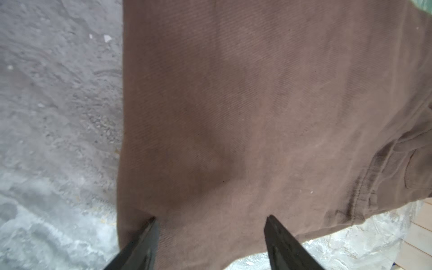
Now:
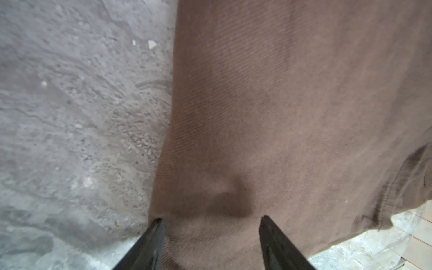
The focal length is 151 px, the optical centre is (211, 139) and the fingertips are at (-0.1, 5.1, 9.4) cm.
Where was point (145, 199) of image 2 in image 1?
[105, 177]
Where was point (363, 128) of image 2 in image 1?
[317, 120]
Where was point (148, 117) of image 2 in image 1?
[105, 101]
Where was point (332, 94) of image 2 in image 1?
[276, 84]
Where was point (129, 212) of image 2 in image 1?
[90, 187]
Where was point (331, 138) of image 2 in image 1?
[286, 128]
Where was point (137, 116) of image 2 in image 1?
[95, 100]
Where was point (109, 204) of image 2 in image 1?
[70, 178]
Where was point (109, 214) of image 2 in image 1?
[70, 187]
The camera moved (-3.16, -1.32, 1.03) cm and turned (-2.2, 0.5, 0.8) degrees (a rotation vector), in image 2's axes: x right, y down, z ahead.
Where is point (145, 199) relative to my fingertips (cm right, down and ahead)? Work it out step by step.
Same point in image 1: (105, 177)
Lens distortion: small
Corrected for the turn = (105, 177) rotated by (2.2, -0.5, -0.8) degrees = (104, 173)
Shift in x = 104 - 145 = -41 px
Pixels from centre = 104 - 211 = -107 px
Depth = (focal length * move right - pixels from centre * move ahead) / shift = (151 * (-3.16) - (-107) * 1.03) / (-41) = (-477.16 - (-110.21)) / (-41) = -366.95 / (-41) = 8.9 cm
Right of the camera ≈ -3.9 cm
Down from the camera ≈ 3.3 cm
Offset = (right, down, depth) - fingertips = (-3.9, 3.3, 8.9) - (-0.1, 5.1, 9.4) = (-3.8, -1.8, -0.5) cm
Between the fingers? maybe
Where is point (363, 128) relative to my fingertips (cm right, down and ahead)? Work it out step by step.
Same point in image 1: (317, 120)
Lens distortion: small
Corrected for the turn = (317, 120) rotated by (2.2, -0.5, -0.8) degrees = (315, 113)
Shift in x = 315 - 363 = -48 px
Pixels from centre = 315 - 211 = 104 px
Depth = (focal length * move right - pixels from centre * move ahead) / shift = (151 * (-3.16) - 104 * 1.03) / (-48) = (-477.16 - 107.12) / (-48) = -584.28 / (-48) = 12.2 cm
Right of the camera = (x - centre x) * depth / focal length = (363 - 211) * 12.2 / 151 = 12.3 cm
Down from the camera = (y - centre y) * depth / focal length = (128 - 139) * 12.2 / 151 = -0.9 cm
Offset = (right, down, depth) - fingertips = (12.3, -0.9, 12.2) - (-0.1, 5.1, 9.4) = (12.4, -6.0, 2.8) cm
Between the fingers? no
